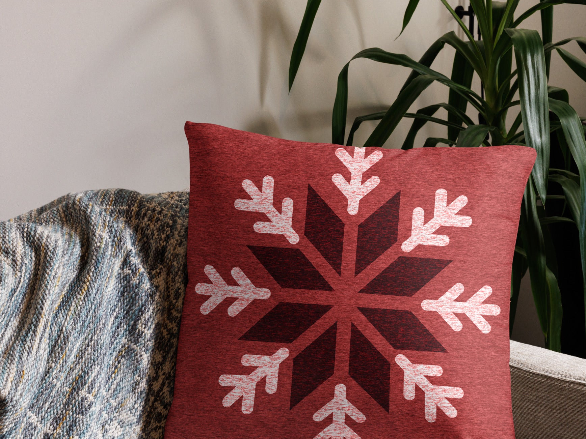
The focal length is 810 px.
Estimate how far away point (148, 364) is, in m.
1.090
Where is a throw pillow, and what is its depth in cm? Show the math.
Position in the image: (346, 302)
Opposite edges: (181, 324), (508, 278)
Span in pixels = √((508 - 181)² + (324 - 278)²) = 330 px
True span ≈ 42.0 cm
Depth = focal length · true span / span in pixels = 810 · 42.0 / 330 = 103.1 cm
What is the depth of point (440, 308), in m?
1.028
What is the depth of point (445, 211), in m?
1.037
